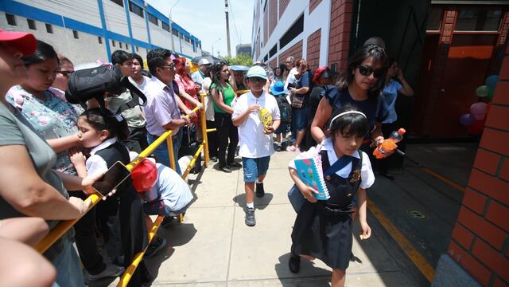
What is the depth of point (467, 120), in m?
5.297
